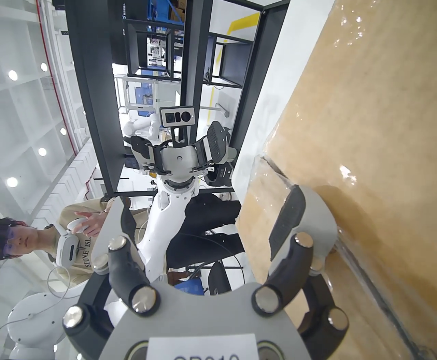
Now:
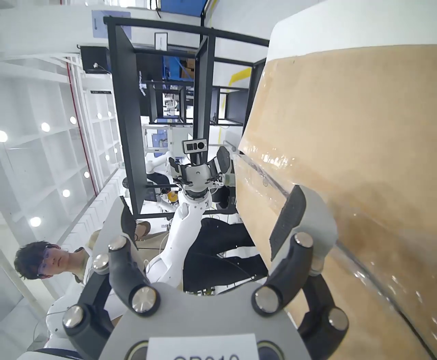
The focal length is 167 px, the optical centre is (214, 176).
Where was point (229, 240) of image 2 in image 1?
[215, 220]
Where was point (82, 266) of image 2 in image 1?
[54, 245]
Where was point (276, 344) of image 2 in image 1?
on the gripper
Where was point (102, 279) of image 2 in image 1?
on the gripper
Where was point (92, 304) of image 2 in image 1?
on the gripper
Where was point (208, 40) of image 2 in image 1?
out of view
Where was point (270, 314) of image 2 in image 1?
on the gripper
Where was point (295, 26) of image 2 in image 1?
out of view
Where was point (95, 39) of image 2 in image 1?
out of view
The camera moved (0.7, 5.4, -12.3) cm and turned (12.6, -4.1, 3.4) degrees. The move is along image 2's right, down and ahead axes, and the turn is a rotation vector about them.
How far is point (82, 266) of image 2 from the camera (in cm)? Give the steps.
Match in image 1: (54, 245)
Lens distortion: too large to triangulate
Depth by eye ≈ 81.2 cm
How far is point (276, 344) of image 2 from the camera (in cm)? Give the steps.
Match in image 1: it moves with the camera, so can't triangulate
Depth by eye ≈ 4.6 cm
